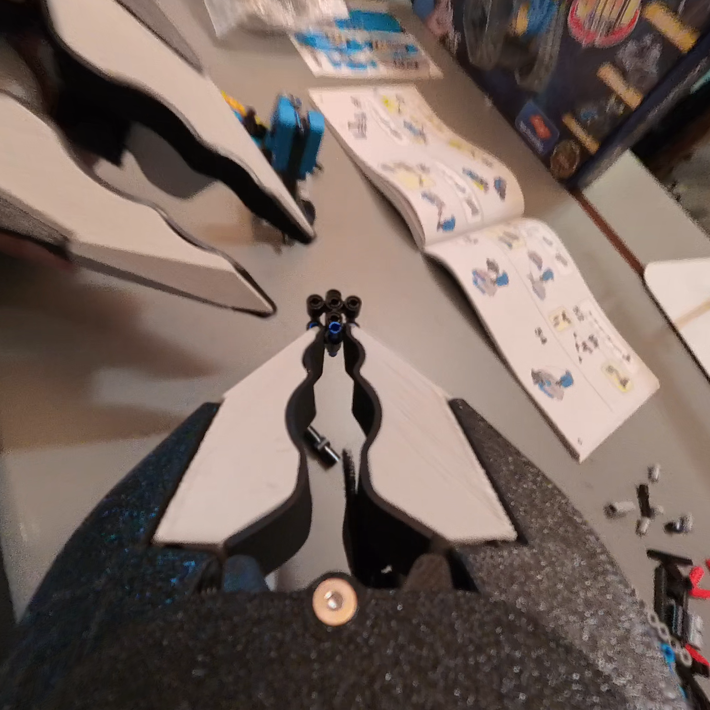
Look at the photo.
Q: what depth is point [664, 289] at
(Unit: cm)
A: Estimated at 37.1 cm.
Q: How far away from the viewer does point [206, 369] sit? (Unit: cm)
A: Depth: 19.2 cm.
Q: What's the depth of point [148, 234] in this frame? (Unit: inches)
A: It's roughly 4.3 in from the lens.
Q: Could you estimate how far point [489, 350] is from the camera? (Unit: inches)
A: About 10.5 in.
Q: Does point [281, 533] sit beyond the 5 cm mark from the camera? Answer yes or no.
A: Yes.
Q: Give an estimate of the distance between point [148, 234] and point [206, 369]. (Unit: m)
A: I get 0.096 m.
